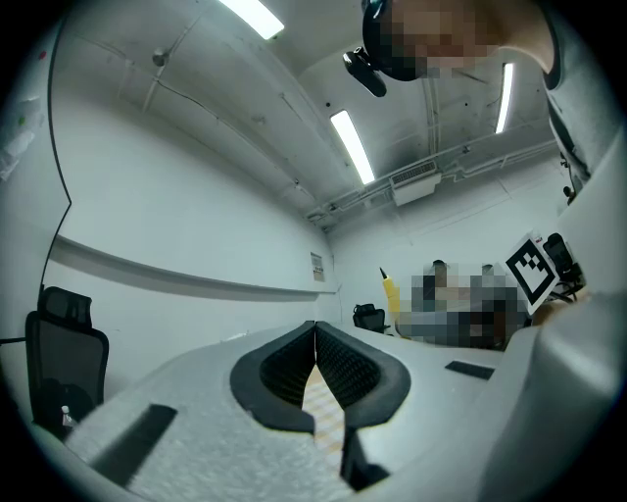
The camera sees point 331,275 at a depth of 10.4 feet.
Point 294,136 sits 5.8 feet from the camera.
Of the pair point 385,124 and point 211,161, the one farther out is point 385,124.
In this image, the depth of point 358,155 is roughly 5.4 feet.
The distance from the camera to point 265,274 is 5.6 feet.
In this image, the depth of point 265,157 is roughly 5.4 feet.
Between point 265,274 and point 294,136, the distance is 6.2 feet.
